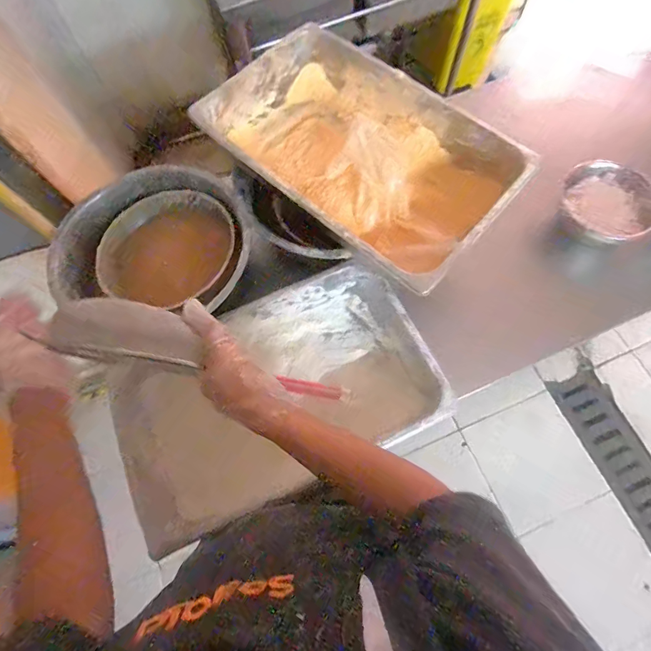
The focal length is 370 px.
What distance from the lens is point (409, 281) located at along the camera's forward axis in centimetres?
55.6

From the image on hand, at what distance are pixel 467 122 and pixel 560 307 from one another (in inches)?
22.77

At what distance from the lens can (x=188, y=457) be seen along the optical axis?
0.66 meters

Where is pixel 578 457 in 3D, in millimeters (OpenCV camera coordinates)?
(967, 504, 1428)

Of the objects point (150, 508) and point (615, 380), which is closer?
point (150, 508)

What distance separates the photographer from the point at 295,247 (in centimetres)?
68.6

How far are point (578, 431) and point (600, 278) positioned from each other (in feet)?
3.04

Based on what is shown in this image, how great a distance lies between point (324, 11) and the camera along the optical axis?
1.31m

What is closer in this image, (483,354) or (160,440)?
(160,440)

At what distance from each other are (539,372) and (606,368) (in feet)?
0.98

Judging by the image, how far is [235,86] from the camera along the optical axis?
0.70 metres

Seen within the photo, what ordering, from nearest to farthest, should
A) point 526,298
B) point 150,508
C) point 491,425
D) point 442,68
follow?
point 150,508
point 526,298
point 491,425
point 442,68

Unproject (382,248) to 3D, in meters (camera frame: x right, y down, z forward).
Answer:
(0.099, -0.134, 0.651)

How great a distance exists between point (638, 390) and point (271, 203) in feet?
5.45

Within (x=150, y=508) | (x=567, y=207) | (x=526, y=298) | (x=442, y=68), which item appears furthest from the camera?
(x=442, y=68)

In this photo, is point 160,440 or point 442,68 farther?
point 442,68

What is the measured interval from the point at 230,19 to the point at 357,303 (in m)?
1.11

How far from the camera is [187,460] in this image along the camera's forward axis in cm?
66.0

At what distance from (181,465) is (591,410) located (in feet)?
5.21

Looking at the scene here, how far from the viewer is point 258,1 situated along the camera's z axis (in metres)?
1.20

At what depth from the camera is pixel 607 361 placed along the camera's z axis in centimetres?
154.7

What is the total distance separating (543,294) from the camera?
100.6 centimetres

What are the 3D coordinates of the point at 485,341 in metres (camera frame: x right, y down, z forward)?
(0.481, 0.048, 1.123)
